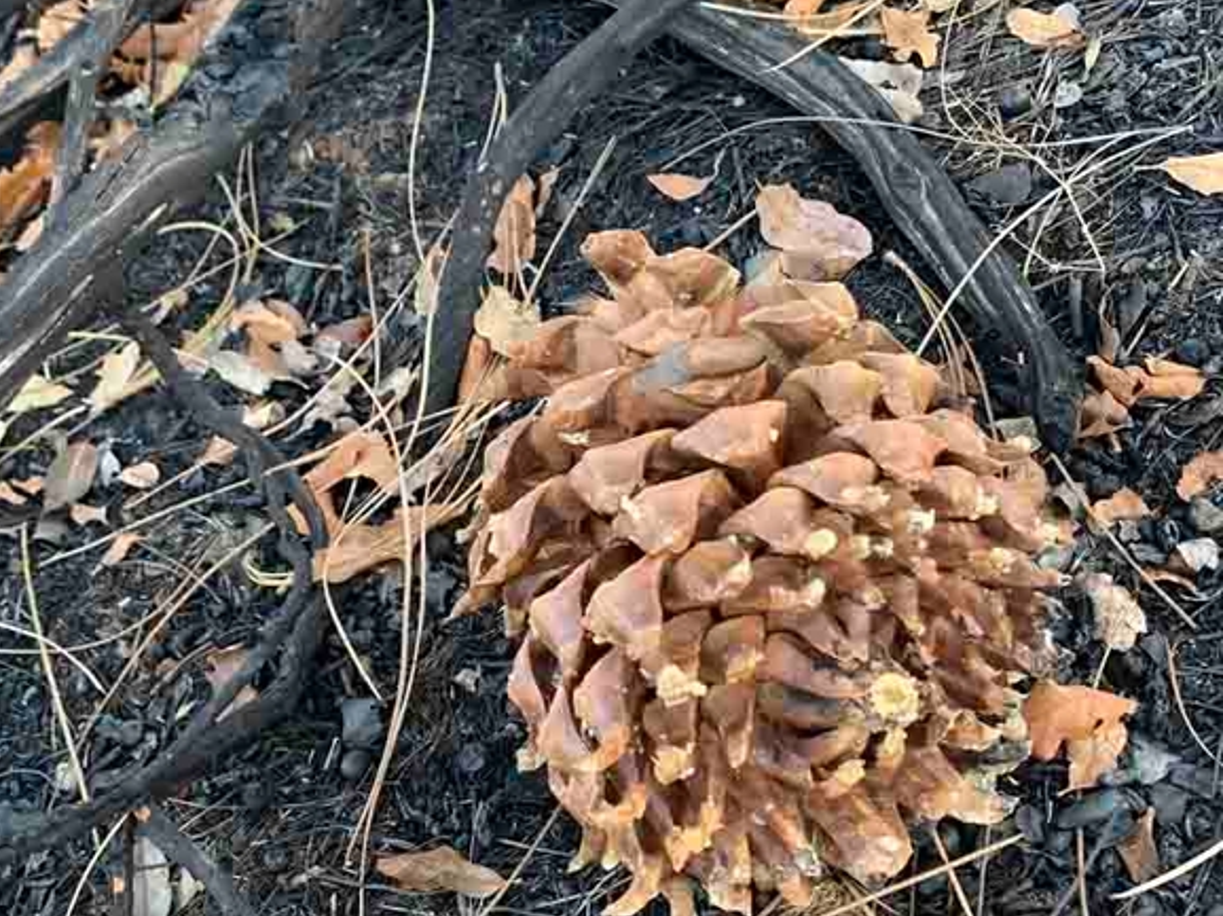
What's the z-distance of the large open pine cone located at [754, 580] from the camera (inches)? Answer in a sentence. In this image, the depth of the large open pine cone located at [754, 580] is roughly 25.0 inches.
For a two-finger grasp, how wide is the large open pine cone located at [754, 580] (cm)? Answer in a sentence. Side to side, the width of the large open pine cone located at [754, 580] is about 20.5 centimetres.
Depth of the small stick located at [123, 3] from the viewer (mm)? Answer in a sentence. The distance between the lens and the small stick located at [123, 3] is 783 millimetres.
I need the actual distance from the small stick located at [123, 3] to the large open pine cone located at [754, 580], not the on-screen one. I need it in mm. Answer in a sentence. The distance of the small stick located at [123, 3] from the large open pine cone located at [754, 580] is about 327 millimetres.
